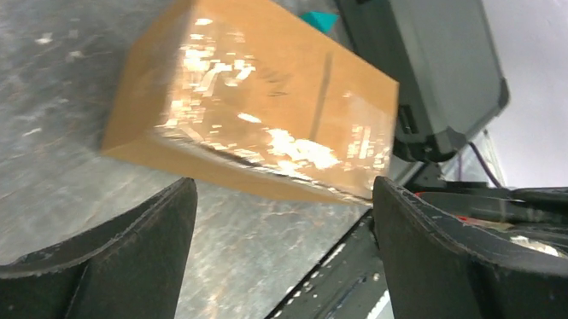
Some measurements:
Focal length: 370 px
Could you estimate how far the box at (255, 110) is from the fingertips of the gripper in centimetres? About 9.8 cm.
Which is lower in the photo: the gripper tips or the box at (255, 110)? The gripper tips.
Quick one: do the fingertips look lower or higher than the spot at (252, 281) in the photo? Higher.
